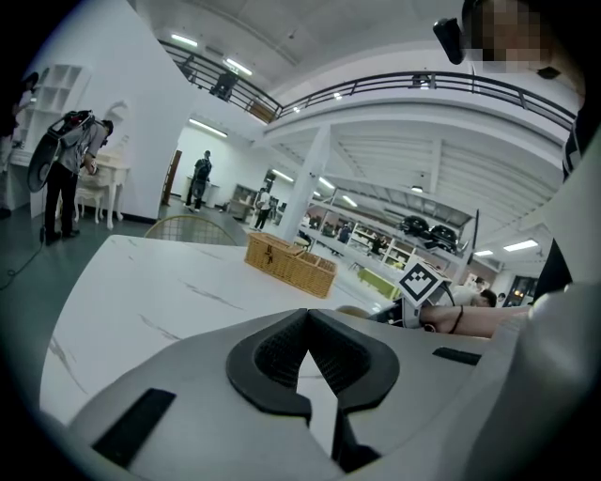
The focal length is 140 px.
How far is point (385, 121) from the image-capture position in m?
1.278

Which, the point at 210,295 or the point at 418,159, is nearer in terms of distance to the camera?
the point at 210,295

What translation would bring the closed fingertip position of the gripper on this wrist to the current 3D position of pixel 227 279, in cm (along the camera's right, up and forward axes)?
(-20.8, -5.1, 22.3)

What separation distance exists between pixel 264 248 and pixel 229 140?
16.760 ft

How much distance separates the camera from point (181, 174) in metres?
3.214

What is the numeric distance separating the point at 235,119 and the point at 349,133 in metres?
3.046

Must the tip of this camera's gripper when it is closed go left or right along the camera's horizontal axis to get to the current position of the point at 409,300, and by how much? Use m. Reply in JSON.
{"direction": "right", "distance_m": 0.167}

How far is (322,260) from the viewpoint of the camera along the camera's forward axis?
516 millimetres

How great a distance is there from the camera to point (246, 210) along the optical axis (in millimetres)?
4754

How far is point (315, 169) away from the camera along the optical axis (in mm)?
1963

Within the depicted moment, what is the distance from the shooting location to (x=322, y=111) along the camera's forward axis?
1874 mm

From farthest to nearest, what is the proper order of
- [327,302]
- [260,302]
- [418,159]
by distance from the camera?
1. [418,159]
2. [327,302]
3. [260,302]

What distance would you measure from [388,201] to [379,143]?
3.814ft

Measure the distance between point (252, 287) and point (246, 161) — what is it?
520.4 centimetres

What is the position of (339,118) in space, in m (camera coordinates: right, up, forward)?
(0.503, 1.776, 1.698)

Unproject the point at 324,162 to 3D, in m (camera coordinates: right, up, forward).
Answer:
(0.296, 1.195, 2.036)

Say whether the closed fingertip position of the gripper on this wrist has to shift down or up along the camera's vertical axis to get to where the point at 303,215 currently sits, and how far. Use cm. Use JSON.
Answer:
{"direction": "up", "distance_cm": 41.7}

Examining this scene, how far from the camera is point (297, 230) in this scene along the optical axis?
221.7cm

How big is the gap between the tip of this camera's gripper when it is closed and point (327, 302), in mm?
326

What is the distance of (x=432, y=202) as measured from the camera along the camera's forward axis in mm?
1080

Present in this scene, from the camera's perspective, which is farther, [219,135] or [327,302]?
[219,135]

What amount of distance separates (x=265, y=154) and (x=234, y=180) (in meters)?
1.456

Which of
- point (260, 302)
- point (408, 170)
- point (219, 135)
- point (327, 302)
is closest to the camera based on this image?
point (260, 302)

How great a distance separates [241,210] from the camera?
4722 millimetres

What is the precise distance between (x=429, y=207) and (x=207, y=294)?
1.902 meters

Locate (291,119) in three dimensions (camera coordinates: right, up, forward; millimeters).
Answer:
(-284, 2463, 2419)

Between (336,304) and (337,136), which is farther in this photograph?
(337,136)
